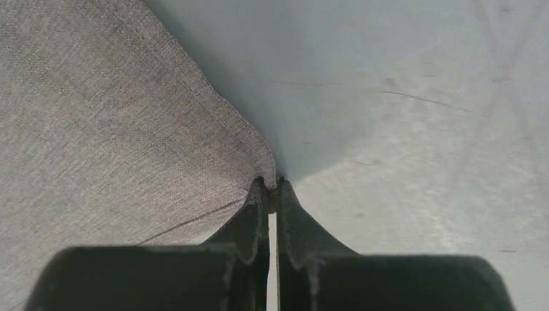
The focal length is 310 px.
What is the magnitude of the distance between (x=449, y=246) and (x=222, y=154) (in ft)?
0.401

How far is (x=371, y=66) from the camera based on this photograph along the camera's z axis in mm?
111

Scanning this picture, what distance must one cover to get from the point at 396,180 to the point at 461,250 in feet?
0.191

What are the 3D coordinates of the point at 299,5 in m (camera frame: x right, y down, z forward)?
(0.008, -0.050, 0.103)

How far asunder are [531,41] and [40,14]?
17.3cm

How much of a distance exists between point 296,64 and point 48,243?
211 mm

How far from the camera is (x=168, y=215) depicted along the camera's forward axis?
0.177 meters

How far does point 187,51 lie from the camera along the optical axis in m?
0.119

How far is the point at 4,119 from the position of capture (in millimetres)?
151

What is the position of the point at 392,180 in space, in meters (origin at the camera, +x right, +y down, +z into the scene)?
(0.053, 0.011, 0.139)

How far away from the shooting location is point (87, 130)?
148mm

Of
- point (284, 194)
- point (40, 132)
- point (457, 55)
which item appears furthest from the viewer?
point (40, 132)

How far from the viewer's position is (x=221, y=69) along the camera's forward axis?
0.397 ft

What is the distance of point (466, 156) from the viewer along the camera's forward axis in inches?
4.97

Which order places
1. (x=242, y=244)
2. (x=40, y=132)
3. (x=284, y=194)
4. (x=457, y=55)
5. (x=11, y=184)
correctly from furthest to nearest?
(x=11, y=184) > (x=40, y=132) > (x=284, y=194) > (x=457, y=55) > (x=242, y=244)

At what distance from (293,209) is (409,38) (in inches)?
2.75

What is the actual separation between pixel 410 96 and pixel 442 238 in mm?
81

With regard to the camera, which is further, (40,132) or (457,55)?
(40,132)

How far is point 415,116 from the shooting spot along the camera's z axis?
119 millimetres

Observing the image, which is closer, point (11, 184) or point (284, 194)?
point (284, 194)

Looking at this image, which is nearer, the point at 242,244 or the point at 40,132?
the point at 242,244

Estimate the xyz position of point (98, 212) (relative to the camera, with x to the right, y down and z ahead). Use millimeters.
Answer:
(-104, 34, 185)

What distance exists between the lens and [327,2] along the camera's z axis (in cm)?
10.2
